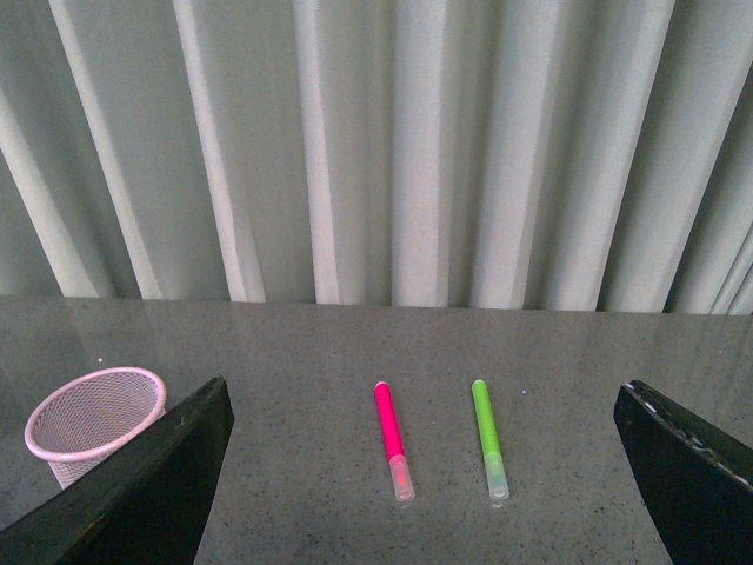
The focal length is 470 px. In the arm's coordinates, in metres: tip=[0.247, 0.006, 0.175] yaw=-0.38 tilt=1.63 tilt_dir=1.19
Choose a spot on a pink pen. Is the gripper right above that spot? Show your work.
Pink pen: pixel (393, 444)
Going straight down, the gripper lands: below the picture
Error right in the picture ~ -0.002 m
Error up in the picture ~ 0.234 m
Picture right, in the arm's axes = (cos(yaw), sin(yaw)) = (cos(-0.38), sin(-0.38)) = (0.929, -0.371)
Picture up, in the arm's axes = (-sin(yaw), cos(yaw)) = (0.371, 0.929)
Move = error right * picture right + error up * picture up = -0.002 * (0.929, -0.371) + 0.234 * (0.371, 0.929) = (0.085, 0.218) m
New position = tip + move = (0.247, 0.006) + (0.085, 0.218) = (0.332, 0.224) m
Distance to move = sqrt(0.085**2 + 0.218**2) = 0.234 m
Lined up (within 0.02 m)? 0.234 >= 0.02, so no
